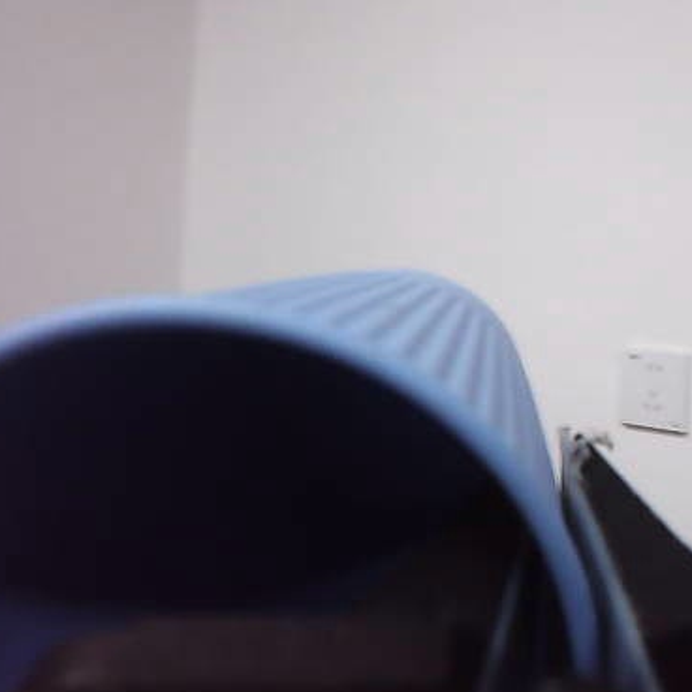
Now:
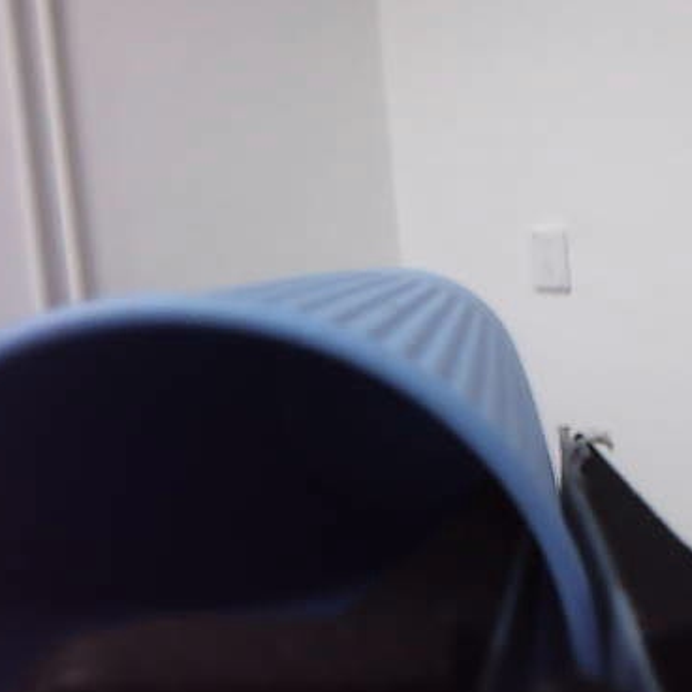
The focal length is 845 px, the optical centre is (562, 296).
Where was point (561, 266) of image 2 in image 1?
hidden
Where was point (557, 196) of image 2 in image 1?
hidden
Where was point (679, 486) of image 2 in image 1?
hidden
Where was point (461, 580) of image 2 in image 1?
on the gripper
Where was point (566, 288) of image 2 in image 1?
hidden
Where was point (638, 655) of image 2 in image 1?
on the gripper
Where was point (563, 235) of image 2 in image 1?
hidden
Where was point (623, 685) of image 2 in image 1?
on the gripper
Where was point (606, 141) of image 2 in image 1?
[404, 242]
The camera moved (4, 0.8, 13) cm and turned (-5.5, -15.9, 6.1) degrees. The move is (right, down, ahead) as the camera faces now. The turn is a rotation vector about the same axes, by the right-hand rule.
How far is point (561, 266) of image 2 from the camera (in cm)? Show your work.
In image 1: hidden, so can't triangulate
Depth by eye ≈ 104.7 cm
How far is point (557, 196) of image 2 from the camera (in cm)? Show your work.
In image 1: hidden, so can't triangulate
Depth by eye ≈ 104.6 cm
